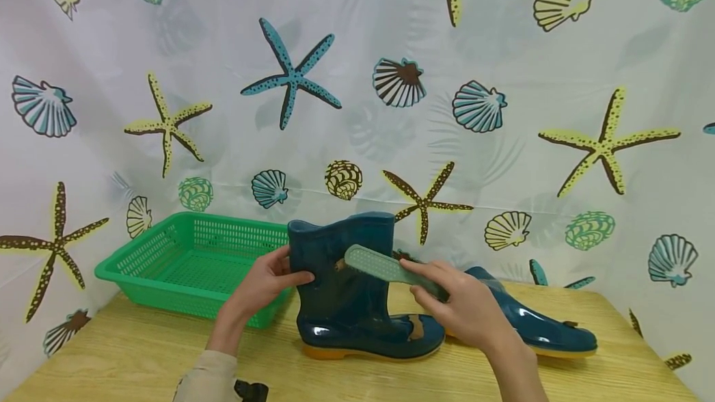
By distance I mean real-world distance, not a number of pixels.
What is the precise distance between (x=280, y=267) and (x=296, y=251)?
52 mm

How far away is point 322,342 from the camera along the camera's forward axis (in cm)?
55.8

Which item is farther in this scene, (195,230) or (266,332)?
(195,230)

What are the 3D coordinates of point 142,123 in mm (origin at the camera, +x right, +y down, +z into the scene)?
(-399, -159, 604)

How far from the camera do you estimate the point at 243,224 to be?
759mm

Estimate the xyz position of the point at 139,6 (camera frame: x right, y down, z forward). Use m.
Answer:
(-0.363, -0.359, 0.539)

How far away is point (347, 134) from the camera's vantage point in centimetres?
67.3

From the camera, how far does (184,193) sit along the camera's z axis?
75.9 centimetres

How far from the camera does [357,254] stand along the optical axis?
474mm

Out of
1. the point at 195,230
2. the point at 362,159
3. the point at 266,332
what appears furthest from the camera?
the point at 195,230

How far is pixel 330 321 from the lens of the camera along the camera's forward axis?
0.541 m

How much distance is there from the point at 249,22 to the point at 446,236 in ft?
2.012

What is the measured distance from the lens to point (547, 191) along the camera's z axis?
2.330 feet

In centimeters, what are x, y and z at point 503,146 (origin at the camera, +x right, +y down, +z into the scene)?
(27.3, -11.5, 66.9)

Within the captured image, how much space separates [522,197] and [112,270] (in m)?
0.795

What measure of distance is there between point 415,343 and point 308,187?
398 millimetres

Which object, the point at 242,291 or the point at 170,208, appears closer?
the point at 242,291

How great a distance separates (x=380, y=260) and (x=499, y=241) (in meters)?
0.404

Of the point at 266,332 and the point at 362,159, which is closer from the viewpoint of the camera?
the point at 266,332

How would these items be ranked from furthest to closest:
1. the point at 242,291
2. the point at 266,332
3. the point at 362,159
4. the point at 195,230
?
the point at 195,230 → the point at 362,159 → the point at 266,332 → the point at 242,291

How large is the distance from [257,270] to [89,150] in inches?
14.39

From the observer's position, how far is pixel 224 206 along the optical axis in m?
0.790

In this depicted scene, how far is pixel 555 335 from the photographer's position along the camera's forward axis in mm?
623
